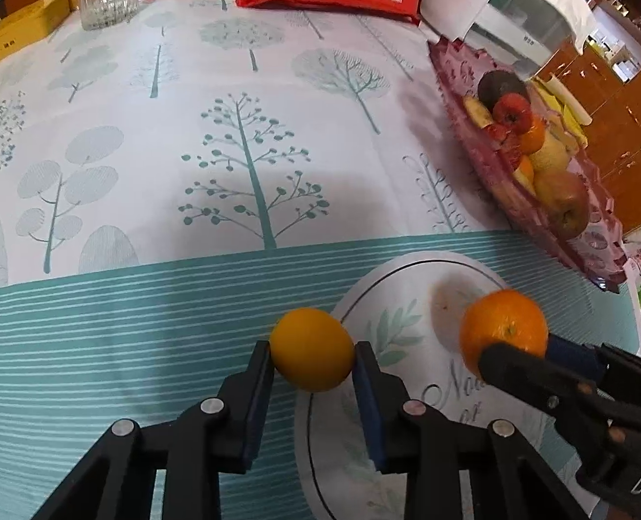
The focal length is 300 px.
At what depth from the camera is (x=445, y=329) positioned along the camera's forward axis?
0.543 feet

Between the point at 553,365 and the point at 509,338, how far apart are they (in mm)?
25

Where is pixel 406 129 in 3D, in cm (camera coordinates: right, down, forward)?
(7.2, -11.0, 22.8)

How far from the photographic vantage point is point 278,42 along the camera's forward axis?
236mm

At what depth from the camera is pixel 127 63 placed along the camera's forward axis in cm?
17.9

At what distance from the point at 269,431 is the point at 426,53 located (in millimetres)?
452

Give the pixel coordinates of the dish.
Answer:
(462, 90)

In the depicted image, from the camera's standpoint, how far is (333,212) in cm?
17.3

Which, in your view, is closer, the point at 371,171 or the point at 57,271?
the point at 57,271

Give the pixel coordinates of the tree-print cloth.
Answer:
(163, 149)

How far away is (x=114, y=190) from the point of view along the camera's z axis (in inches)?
5.45

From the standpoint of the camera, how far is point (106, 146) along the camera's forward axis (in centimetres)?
14.6

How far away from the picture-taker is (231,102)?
7.30 inches

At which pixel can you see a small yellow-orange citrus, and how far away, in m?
(312,347), 0.104 m

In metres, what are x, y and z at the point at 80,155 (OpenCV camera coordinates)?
(-0.152, -0.071, 0.139)

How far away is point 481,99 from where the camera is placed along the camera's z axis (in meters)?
0.227

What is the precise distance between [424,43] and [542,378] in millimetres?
460

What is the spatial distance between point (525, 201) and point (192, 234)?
0.180m

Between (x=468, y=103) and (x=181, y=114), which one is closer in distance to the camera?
(x=181, y=114)

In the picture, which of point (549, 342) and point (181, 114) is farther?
point (181, 114)
